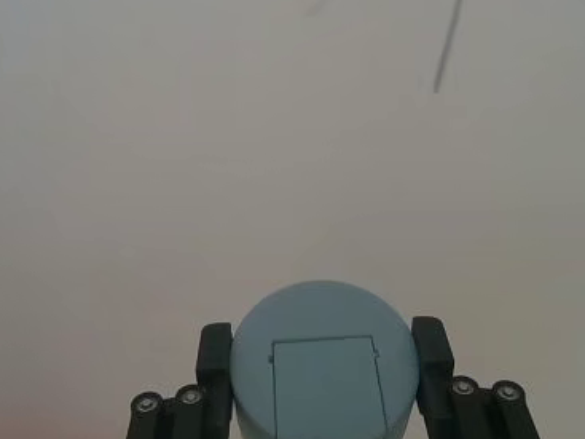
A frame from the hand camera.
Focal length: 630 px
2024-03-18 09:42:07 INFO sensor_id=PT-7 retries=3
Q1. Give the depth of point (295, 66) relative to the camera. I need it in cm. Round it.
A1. 37 centimetres

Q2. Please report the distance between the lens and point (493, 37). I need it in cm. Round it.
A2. 35 centimetres

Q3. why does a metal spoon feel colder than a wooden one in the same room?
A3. metal conducts heat away from your hand faster than wood does, so it feels colder even at the same temperature.

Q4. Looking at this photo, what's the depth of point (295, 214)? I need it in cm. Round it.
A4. 40 centimetres

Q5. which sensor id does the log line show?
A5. PT-7

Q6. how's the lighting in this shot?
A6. it's soft and fairly dim, with no harsh shadows.

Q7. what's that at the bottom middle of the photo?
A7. it's a smooth, rounded pale blue-grey object with a thin square outline on it.

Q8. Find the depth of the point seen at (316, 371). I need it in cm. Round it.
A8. 15 centimetres

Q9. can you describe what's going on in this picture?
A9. a gripper with two black fingers is holding a rounded, pale blue-grey object with a square outline on its top. behind it is a plain, pale surface, mostly empty apart from a thin dark line near the top right.

